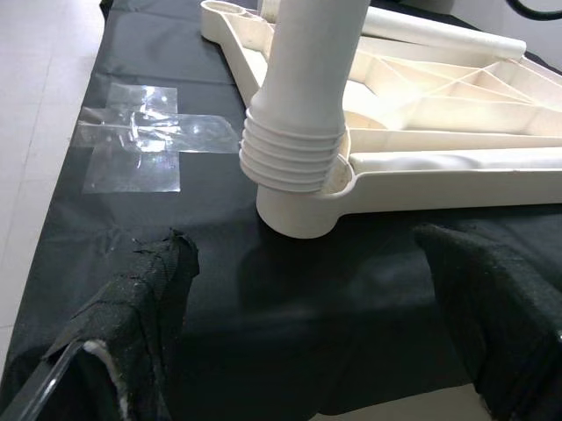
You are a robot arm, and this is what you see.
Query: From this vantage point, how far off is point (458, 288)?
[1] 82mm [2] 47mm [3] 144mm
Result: 1
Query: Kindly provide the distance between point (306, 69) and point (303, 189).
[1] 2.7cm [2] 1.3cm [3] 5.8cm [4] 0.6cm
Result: 3
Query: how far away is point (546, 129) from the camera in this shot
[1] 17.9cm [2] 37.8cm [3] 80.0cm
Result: 2
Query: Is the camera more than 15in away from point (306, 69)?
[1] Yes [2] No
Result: 2
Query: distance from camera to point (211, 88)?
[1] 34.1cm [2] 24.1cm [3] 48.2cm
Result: 1
